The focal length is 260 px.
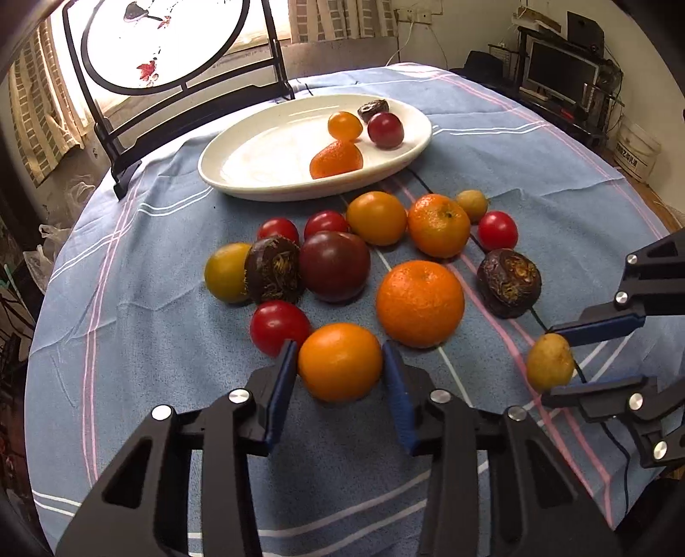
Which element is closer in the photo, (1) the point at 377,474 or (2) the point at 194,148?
(1) the point at 377,474

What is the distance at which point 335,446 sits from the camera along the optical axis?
10.8 cm

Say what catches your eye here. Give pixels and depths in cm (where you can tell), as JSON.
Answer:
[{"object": "red fruit", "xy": [385, 130], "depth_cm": 22.9}, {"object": "dark plum", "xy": [335, 266], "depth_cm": 13.7}, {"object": "mandarin", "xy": [337, 160], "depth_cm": 18.4}, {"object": "orange tomato", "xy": [345, 125], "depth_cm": 25.8}, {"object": "dark brown fruit", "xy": [373, 110]}, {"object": "black round-framed stand", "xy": [179, 83], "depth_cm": 28.8}]

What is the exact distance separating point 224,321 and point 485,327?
0.160 meters

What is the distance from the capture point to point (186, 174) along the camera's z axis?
0.301 m

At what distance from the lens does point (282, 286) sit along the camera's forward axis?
142 millimetres

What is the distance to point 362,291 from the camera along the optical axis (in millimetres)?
161

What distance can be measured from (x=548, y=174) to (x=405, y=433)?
32.9cm

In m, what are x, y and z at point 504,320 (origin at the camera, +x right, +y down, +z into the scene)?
(0.100, 0.023, 0.135)

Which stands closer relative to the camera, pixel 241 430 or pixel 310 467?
pixel 241 430

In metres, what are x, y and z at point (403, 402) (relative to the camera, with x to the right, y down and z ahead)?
(0.021, 0.039, 0.078)

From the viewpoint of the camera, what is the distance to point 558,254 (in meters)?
0.157

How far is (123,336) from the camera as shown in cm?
14.9

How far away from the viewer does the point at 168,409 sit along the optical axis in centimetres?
6.4

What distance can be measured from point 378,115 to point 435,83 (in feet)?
1.258

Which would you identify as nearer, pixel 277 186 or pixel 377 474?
pixel 377 474

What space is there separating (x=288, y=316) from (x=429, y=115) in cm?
37.3

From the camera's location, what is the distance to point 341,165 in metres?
0.185
